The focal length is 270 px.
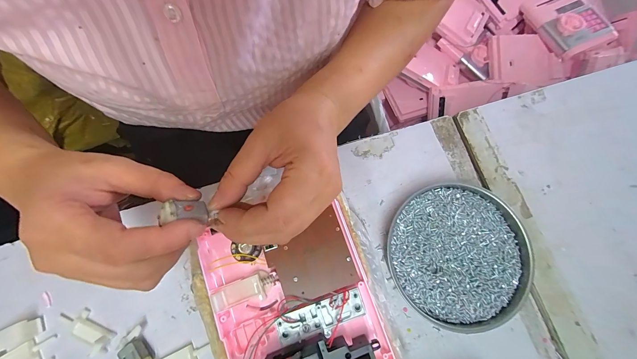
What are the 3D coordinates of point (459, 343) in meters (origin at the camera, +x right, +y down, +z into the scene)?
(0.136, 0.157, 0.259)

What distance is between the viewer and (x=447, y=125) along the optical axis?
31.4cm

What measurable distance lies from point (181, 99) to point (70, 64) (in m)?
0.07

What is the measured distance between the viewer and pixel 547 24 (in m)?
0.59

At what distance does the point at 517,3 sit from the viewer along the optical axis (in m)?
0.62

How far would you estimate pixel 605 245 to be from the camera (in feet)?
0.90

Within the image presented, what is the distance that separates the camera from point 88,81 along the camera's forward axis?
0.20 m

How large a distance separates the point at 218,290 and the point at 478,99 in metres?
0.62

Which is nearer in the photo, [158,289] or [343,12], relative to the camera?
[343,12]

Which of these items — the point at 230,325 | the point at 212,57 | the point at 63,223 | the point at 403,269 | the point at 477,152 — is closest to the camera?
the point at 63,223

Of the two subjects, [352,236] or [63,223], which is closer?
[63,223]

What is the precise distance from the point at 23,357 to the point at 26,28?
290 mm

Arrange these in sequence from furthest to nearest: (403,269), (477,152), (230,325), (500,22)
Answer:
(500,22), (477,152), (403,269), (230,325)

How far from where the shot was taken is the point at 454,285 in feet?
0.86

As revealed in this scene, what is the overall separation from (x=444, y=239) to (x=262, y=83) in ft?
0.76

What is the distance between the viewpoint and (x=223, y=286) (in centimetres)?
24.1

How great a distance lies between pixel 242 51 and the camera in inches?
7.92

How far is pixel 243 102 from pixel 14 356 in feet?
1.05

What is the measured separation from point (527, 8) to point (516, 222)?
23.79 inches

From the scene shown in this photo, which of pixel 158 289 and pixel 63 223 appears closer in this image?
pixel 63 223

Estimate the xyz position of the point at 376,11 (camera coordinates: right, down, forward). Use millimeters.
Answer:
(57, -163, 262)

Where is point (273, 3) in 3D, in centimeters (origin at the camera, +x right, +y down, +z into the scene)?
(-3.3, -12.6, 19.3)

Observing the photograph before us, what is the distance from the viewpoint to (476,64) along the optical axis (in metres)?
0.64
